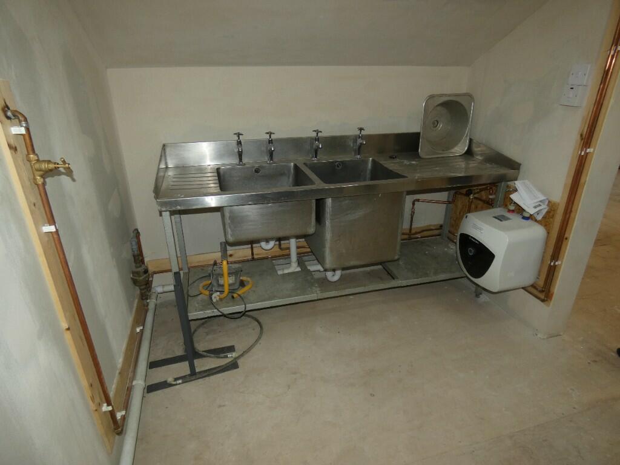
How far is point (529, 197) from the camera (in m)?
2.023
